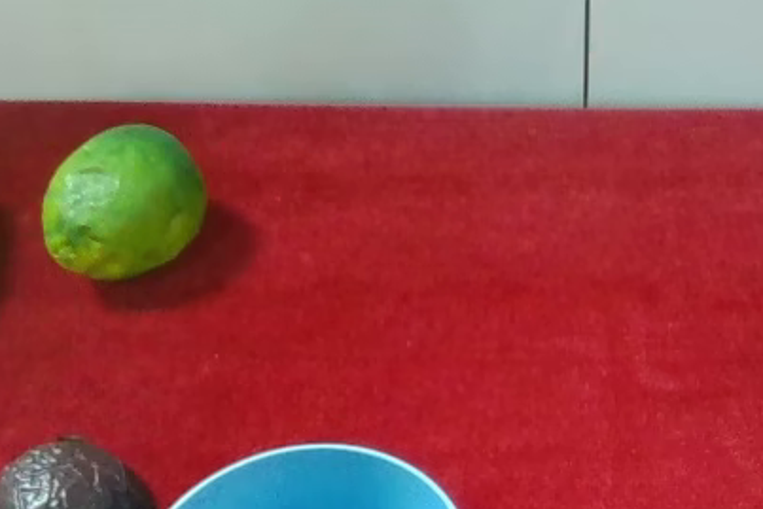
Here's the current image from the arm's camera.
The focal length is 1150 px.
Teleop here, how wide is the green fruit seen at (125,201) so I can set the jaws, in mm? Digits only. 78
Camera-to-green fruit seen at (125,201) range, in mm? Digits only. 535
